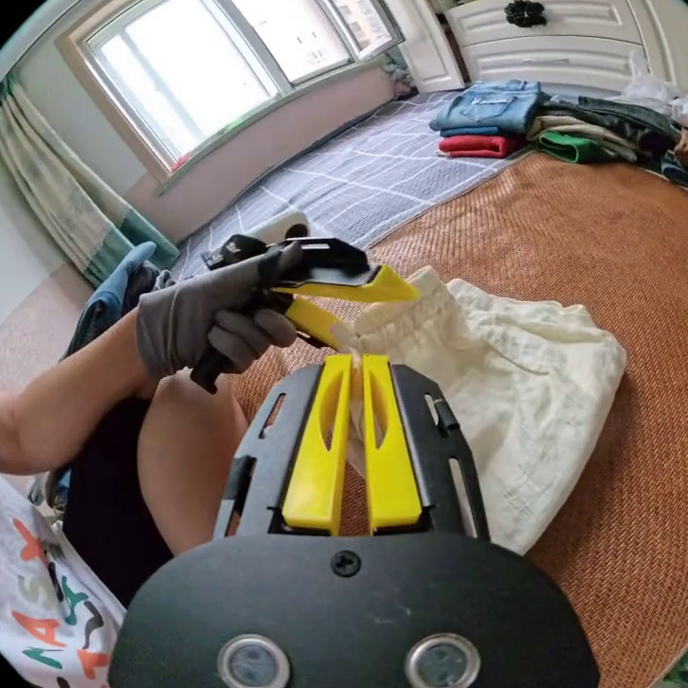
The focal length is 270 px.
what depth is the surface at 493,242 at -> The surface at 493,242 sits 12.3 in from the camera.
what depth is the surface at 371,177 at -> The surface at 371,177 sits 26.5 in from the camera.
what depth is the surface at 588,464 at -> The surface at 588,464 sits 5.0 in from the camera.
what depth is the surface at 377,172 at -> The surface at 377,172 sits 27.0 in from the camera.
